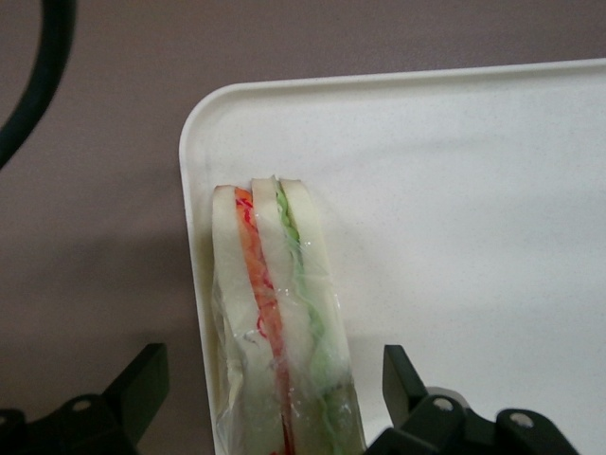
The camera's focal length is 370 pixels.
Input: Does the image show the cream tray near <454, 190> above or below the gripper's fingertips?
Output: above
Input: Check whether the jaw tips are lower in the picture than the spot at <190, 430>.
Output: no
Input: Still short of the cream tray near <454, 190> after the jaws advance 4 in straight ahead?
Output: no
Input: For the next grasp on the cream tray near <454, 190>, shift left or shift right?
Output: right
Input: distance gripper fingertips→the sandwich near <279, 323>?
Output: about 0.027 m
